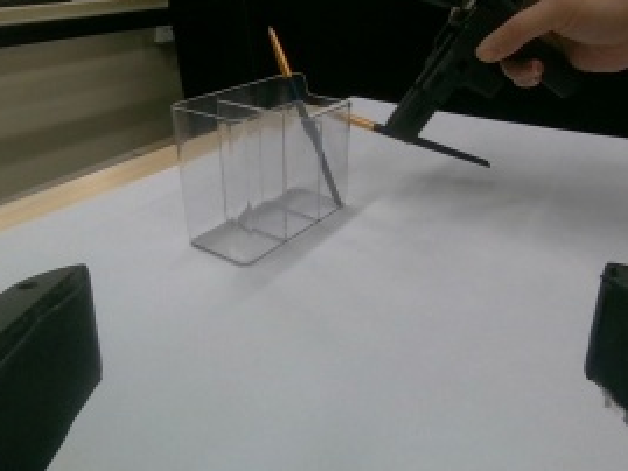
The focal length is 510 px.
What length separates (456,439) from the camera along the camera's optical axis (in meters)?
0.217

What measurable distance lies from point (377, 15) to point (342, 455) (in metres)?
1.113

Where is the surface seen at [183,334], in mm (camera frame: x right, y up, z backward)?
(-72, -55, -275)

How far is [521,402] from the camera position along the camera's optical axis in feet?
0.778

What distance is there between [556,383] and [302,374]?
12.4 centimetres

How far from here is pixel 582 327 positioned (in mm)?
287

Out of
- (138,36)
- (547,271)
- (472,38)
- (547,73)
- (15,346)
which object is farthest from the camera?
(138,36)

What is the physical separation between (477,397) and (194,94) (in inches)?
53.91

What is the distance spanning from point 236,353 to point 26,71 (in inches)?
58.84

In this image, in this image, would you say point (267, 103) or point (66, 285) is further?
point (267, 103)

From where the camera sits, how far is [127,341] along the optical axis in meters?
0.269

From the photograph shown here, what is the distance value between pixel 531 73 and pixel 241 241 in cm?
26.1

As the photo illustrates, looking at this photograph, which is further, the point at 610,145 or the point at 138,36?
the point at 138,36

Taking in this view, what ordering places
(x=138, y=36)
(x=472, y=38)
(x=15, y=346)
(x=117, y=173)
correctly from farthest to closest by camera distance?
(x=138, y=36), (x=117, y=173), (x=472, y=38), (x=15, y=346)

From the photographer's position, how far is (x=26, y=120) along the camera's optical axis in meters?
1.456

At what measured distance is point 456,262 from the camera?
1.138 ft

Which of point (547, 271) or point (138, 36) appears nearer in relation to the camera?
point (547, 271)

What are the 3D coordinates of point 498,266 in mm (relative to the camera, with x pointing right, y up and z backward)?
(122, -21, -342)

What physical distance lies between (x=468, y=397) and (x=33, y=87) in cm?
158.5

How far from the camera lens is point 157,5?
4.579ft

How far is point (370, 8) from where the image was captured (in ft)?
3.790

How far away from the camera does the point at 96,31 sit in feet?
3.890

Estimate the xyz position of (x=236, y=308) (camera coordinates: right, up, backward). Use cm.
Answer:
(-4.6, -4.3, -29.6)
